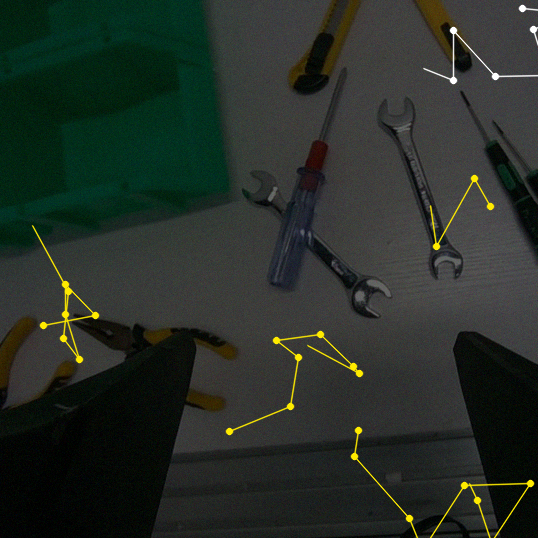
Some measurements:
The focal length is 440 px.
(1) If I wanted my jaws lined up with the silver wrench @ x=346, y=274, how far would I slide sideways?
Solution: right 17 mm
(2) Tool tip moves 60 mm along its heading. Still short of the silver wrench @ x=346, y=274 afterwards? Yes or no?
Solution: yes
